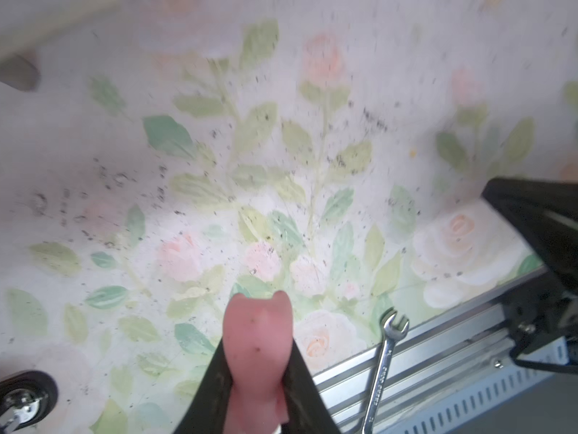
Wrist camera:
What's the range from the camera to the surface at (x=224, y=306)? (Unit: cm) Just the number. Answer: 23.4
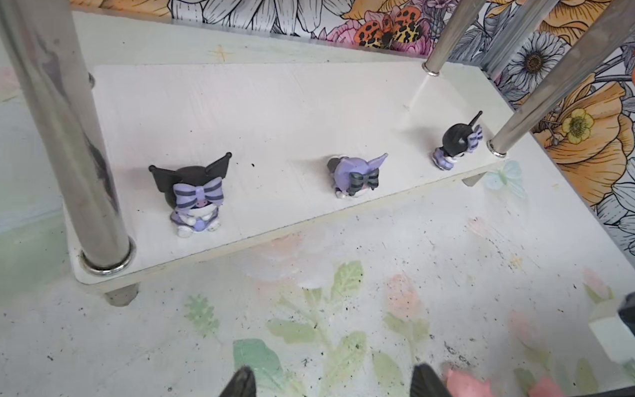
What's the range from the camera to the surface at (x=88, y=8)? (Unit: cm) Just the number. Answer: 48.2
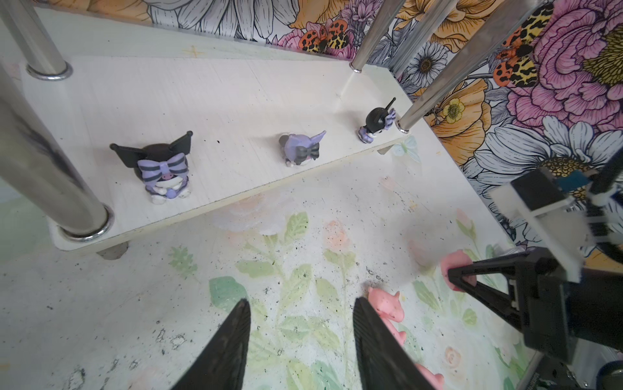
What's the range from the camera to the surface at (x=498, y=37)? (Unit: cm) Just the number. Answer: 28.7
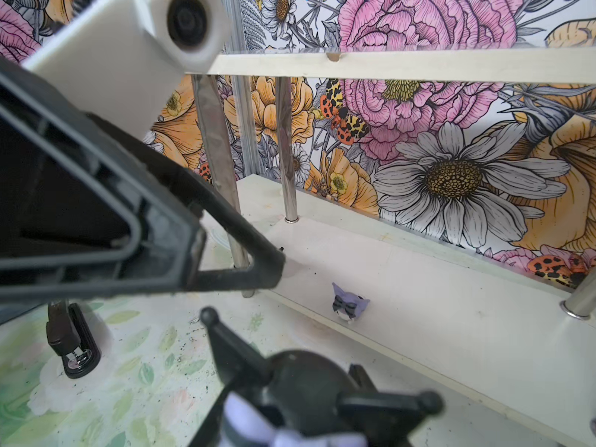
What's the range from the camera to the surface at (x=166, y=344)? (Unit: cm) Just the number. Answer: 39.0
